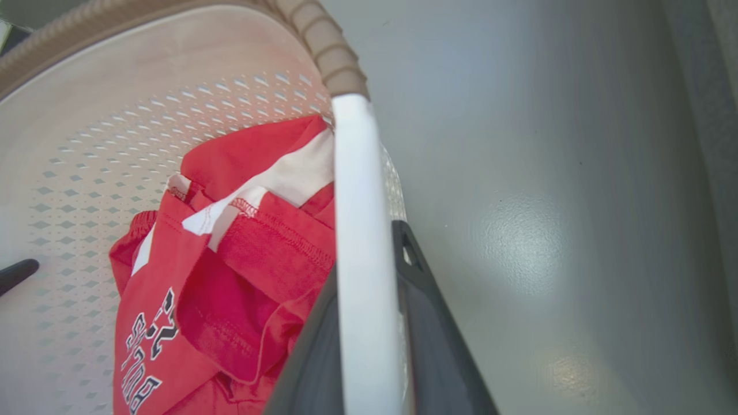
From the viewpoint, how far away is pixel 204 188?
0.174m

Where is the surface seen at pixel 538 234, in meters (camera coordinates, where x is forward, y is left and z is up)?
(0.174, -0.106, -0.017)

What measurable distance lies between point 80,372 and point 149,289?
0.109 metres

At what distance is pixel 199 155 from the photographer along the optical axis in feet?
0.581

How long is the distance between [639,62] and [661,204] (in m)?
0.087

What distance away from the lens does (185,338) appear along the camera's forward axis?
126 mm

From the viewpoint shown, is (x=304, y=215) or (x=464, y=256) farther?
(x=464, y=256)

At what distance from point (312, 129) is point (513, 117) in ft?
0.443

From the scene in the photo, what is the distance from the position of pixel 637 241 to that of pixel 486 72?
0.459 ft

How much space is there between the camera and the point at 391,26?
224mm

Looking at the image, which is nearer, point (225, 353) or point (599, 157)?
point (225, 353)

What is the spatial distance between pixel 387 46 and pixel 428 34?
0.033 metres

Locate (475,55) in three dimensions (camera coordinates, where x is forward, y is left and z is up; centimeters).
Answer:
(20.0, -7.7, 10.9)

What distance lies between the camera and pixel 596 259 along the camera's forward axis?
161 mm

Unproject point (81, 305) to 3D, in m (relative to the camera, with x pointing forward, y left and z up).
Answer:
(0.194, 0.207, -0.071)

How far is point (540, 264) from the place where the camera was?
0.171 m

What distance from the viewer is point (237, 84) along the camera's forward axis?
0.482ft

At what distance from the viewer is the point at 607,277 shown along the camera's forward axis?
15.8cm

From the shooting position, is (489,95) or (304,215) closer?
(304,215)

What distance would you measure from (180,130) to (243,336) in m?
0.133

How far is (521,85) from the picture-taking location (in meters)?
0.187
